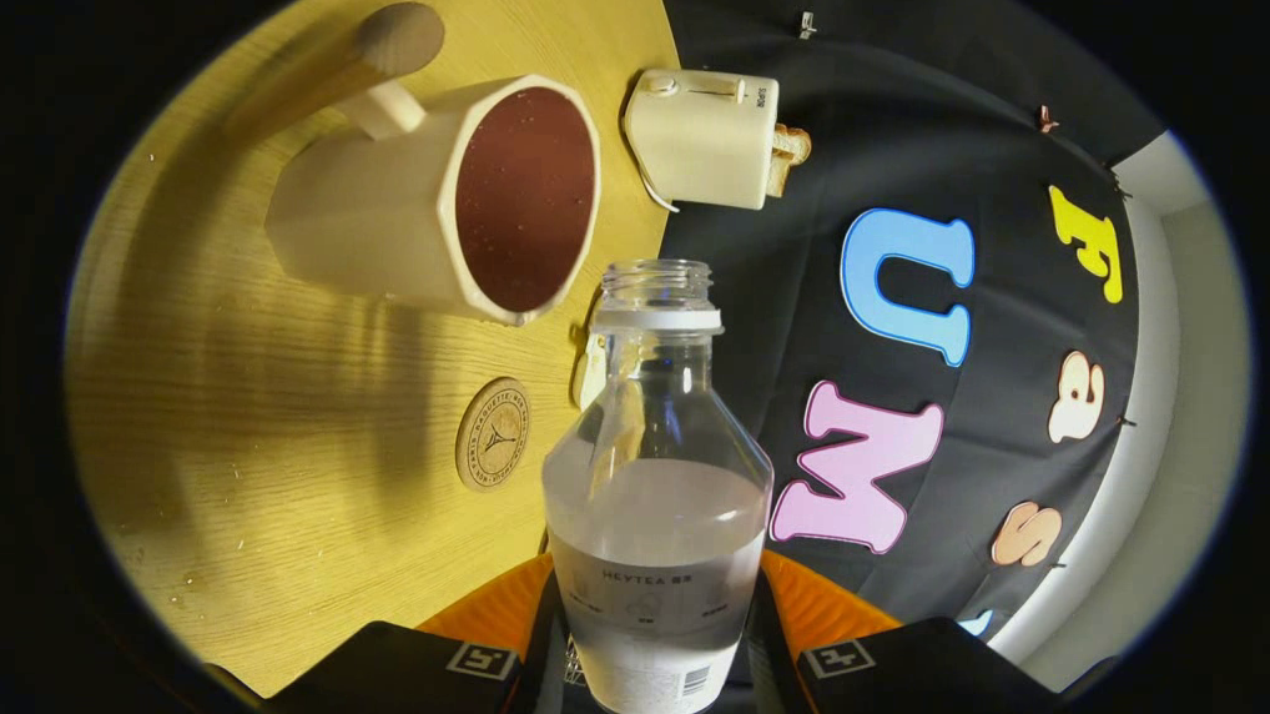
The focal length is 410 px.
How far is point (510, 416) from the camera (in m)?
0.28
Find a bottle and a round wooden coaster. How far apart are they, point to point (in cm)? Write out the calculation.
Bottle: at (656, 468), depth: about 9.3 cm
Round wooden coaster: at (495, 425), depth: about 25.9 cm
Offset across the image: about 11.3 cm
Depth offset = 25.9 - 9.3 = 16.6 cm
Distance = sqrt(offset across the image^2 + depth offset^2) = sqrt(11.3^2 + 16.6^2) = 20.1 cm
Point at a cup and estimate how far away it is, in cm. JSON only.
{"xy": [434, 204], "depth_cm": 5.8}
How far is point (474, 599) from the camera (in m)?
0.10
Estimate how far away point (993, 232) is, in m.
0.59
